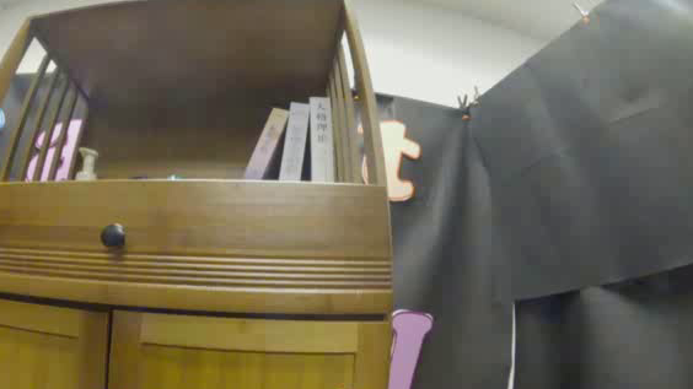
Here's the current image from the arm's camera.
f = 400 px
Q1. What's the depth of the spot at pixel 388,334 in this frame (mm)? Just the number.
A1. 355

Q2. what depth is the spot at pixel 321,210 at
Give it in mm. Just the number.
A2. 403

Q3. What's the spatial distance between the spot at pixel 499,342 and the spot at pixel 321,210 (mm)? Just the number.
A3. 919

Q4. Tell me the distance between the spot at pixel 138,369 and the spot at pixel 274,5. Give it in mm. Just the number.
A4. 701

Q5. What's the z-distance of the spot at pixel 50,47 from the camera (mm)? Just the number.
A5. 609

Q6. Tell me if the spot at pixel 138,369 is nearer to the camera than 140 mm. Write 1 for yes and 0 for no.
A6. 0

